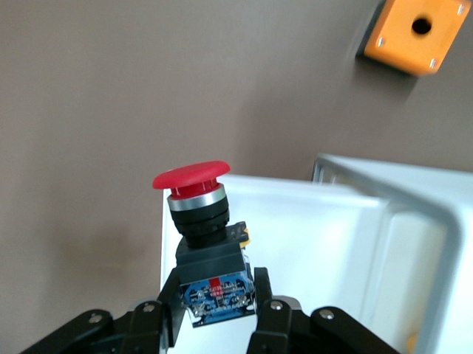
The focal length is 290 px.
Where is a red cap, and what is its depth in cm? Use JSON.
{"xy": [191, 177], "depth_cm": 14.1}
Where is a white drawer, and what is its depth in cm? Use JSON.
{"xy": [310, 243], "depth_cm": 28.9}
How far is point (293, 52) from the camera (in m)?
0.376
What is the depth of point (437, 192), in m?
0.179
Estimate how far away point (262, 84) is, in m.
0.387
